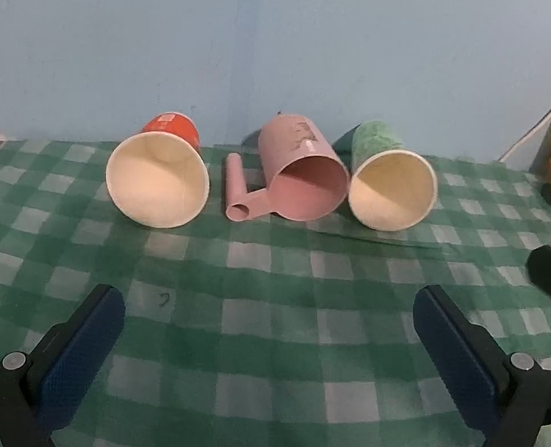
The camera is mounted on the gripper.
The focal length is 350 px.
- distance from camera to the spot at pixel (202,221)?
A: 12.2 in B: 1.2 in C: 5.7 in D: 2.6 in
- A
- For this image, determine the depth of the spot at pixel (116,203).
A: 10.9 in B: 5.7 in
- A
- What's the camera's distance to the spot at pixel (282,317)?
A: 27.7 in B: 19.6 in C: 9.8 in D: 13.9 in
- C
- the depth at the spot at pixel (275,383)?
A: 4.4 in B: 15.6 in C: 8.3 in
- C
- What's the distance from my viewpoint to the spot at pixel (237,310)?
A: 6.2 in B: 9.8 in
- B
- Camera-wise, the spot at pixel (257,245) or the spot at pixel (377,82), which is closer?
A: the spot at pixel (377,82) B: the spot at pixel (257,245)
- B
